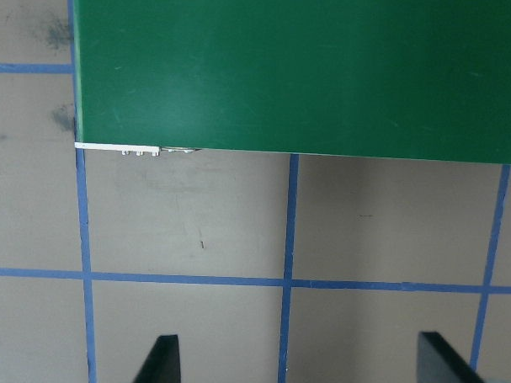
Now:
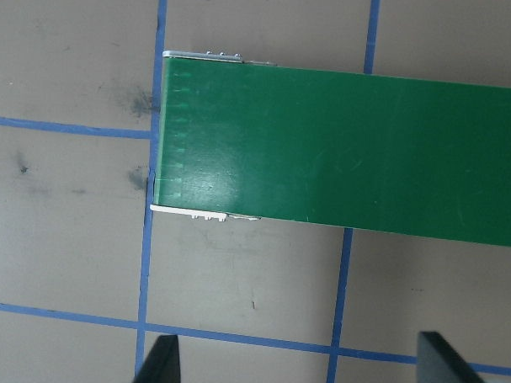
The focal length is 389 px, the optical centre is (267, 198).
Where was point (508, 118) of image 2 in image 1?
[448, 24]
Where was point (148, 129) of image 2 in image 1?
[68, 62]
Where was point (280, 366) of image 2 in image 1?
[235, 303]
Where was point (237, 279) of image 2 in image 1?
[183, 219]
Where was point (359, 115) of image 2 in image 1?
[293, 28]
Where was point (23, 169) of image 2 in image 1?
out of view
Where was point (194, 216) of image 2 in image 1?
[124, 152]
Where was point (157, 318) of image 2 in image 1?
[103, 266]
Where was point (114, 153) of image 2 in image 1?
[33, 92]
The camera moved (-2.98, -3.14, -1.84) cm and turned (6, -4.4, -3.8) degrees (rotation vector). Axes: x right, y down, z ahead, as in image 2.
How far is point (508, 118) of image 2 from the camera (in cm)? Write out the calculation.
Same point in image 1: (448, 24)
Lens distortion: small
Without the rotation = (448, 24) rotated by (-6, 4.4, 3.8) degrees = (488, 78)
Parallax in y = 78 − 118 = -40 px
Pixels from centre = 78 − 198 = -120 px
Depth = (focal length × move down − pixels from centre × move ahead) ÷ parallax = (389 × (-3.14) − (-120) × (-1.84)) ÷ (-40) = (-1221.46 − 220.8) ÷ (-40) = -1442.26 ÷ (-40) = 36.1 cm
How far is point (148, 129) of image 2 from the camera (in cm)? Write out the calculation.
Same point in image 1: (68, 62)
Lens distortion: small
Without the rotation = (68, 62) rotated by (-6, 4.4, 3.8) degrees = (117, 99)
Parallax in x = 117 − 148 = -31 px
Pixels from centre = 117 − 267 = -150 px
Depth = (focal length × move right − pixels from centre × move ahead) ÷ parallax = (389 × (-2.98) − (-150) × (-1.84)) ÷ (-31) = (-1159.22 − 276) ÷ (-31) = -1435.22 ÷ (-31) = 46.3 cm
